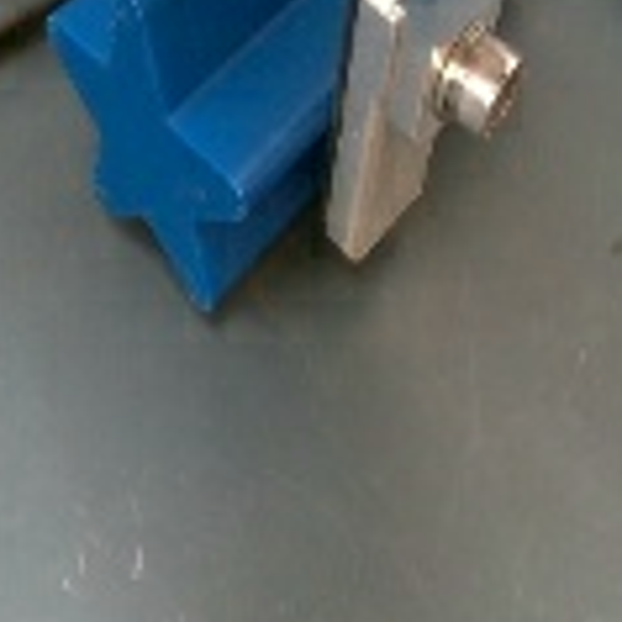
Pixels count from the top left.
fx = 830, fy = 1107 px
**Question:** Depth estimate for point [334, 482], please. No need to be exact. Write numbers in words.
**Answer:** Thirteen centimetres

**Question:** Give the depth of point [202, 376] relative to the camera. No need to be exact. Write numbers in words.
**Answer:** Fourteen centimetres

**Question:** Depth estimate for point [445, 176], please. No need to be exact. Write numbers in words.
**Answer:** Sixteen centimetres

